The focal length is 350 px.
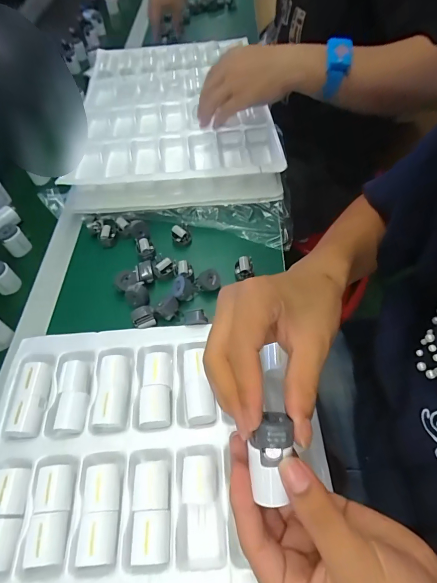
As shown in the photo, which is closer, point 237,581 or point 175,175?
point 237,581

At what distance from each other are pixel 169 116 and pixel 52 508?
1.874ft

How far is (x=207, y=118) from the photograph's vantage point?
0.498 metres

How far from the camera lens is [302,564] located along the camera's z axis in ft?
0.703

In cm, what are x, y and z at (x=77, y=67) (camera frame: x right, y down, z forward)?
(-32.5, -51.6, 81.3)

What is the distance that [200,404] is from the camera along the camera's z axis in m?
0.343

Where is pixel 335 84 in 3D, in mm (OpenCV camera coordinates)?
(145, -255, 436)

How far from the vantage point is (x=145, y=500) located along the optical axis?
0.300 meters

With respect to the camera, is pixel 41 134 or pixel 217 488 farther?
pixel 41 134

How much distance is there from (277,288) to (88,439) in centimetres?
24.2

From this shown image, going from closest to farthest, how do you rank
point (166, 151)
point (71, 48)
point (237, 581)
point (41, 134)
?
point (237, 581)
point (166, 151)
point (41, 134)
point (71, 48)

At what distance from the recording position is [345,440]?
49.7 cm

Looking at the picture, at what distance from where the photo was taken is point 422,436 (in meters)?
0.322

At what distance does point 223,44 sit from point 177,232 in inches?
19.81

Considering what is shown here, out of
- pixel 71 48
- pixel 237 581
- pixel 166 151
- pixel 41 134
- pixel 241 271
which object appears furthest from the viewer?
pixel 71 48

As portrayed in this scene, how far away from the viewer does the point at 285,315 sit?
9.07 inches

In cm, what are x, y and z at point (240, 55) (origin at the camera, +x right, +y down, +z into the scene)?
(2.7, -28.7, 42.9)

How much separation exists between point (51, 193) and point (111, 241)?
0.401 feet

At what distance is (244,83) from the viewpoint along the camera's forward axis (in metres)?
0.436

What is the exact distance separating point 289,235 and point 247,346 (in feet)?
1.005

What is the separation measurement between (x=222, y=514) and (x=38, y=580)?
154mm

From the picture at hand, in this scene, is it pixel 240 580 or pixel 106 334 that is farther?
pixel 106 334

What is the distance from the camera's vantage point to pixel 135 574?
28.0cm
